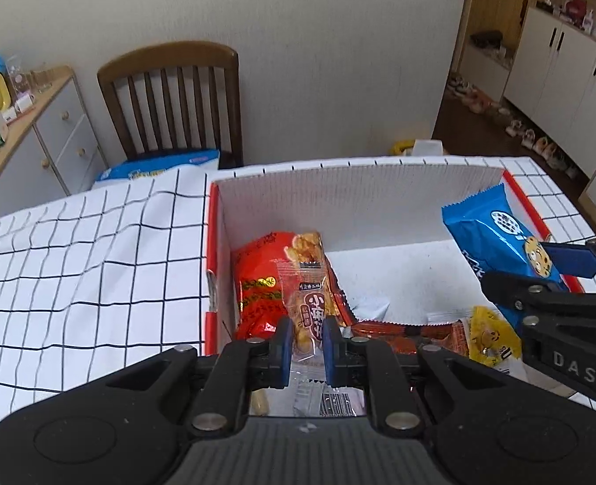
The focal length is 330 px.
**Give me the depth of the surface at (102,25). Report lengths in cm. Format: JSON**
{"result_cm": 67.5}

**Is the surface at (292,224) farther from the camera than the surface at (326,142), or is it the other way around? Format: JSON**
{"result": "surface at (326,142)"}

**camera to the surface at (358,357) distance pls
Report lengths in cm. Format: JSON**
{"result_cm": 9.8}

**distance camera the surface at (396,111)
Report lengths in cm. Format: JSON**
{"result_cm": 115.2}

